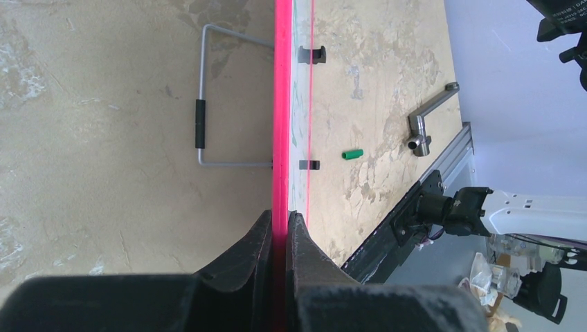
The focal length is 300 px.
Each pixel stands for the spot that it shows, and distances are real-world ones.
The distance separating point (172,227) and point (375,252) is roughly 39 centimetres.
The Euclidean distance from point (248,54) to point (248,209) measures 19 centimetres.
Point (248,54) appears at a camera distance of 36 centimetres.
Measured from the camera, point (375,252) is 57 centimetres away.
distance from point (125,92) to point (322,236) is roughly 33 centimetres
